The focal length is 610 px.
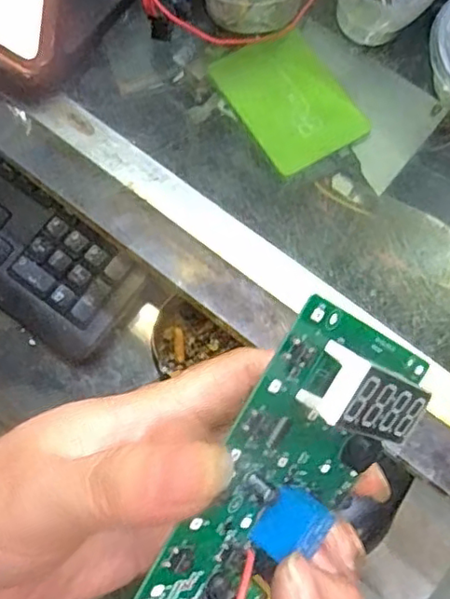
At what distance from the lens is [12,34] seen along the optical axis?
0.350 m

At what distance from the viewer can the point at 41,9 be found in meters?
0.337

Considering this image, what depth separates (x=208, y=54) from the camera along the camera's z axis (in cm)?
41.8

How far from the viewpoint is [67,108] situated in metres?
0.370

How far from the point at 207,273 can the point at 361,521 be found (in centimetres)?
19.4

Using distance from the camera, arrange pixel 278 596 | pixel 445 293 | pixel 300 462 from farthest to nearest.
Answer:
pixel 445 293
pixel 300 462
pixel 278 596

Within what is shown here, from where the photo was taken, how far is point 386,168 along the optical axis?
0.401 metres

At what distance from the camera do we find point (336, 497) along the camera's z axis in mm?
222

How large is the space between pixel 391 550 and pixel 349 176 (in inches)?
9.86

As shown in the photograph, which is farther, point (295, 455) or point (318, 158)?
point (318, 158)

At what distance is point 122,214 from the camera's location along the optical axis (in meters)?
0.349

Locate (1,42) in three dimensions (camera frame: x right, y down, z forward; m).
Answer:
(-0.130, -0.149, 0.356)

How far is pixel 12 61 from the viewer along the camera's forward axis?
1.173 ft

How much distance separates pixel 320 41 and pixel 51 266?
25.1 cm

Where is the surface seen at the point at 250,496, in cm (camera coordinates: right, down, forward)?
(0.7, 5.8, 17.9)

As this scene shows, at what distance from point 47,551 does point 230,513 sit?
0.053 meters

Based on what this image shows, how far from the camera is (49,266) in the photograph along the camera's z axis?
0.451 m

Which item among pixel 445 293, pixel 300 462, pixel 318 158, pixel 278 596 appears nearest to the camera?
pixel 278 596

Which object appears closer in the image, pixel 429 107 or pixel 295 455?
pixel 295 455

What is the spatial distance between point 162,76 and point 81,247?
0.443 feet

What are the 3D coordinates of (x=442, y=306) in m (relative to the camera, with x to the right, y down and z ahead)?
(0.118, 0.004, 0.336)

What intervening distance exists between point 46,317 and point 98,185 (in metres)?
0.136
